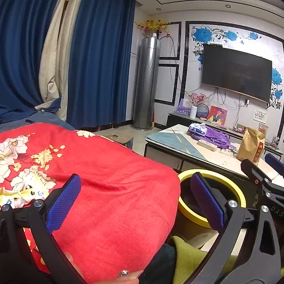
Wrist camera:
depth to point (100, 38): 148 cm
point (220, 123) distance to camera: 191 cm
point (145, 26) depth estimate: 200 cm
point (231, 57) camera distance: 146 cm
